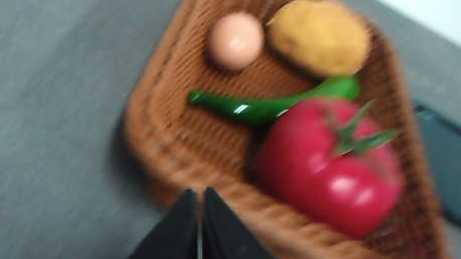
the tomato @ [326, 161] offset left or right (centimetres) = right 7
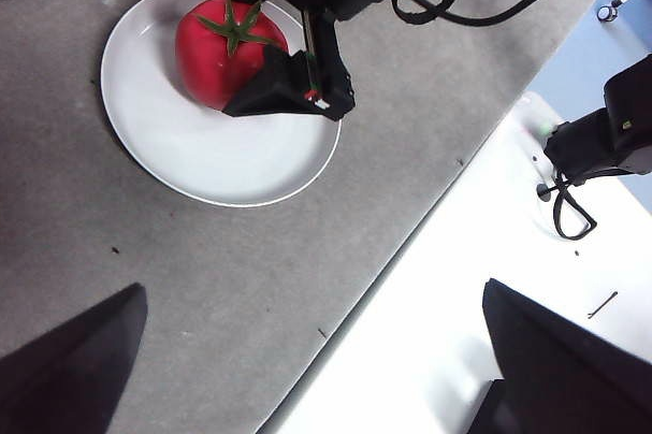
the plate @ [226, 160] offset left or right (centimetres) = left 7
